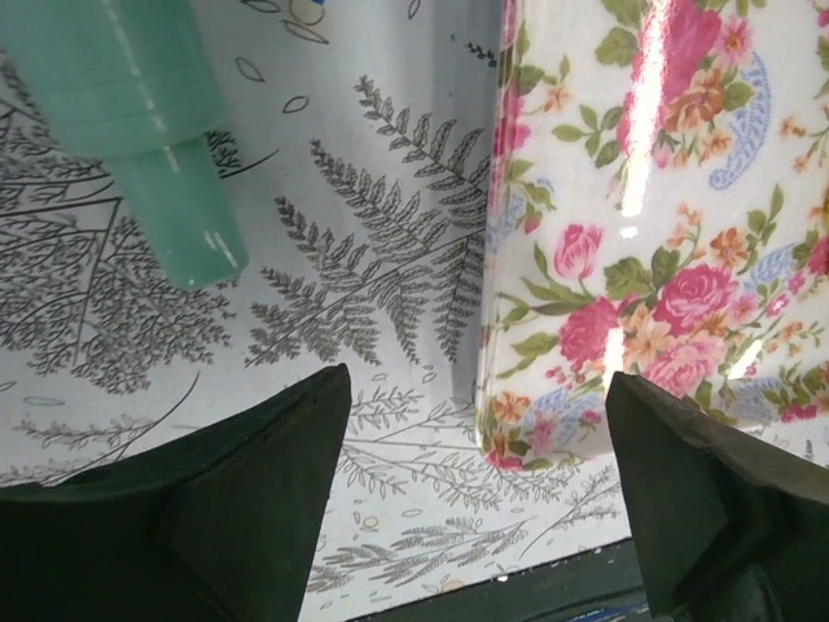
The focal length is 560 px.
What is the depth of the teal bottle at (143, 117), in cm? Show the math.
Actual size ≈ 2.9 cm
Edge pixels: (78, 155), (213, 78)
Apparent size = √((213 − 78)² + (155 − 78)²) = 155 px
Distance = focal length × actual size ÷ apparent size = 560 × 2.9 ÷ 155 = 10.5 cm
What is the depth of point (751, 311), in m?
0.212
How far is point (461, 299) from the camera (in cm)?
17.8
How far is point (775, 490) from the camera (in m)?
0.070
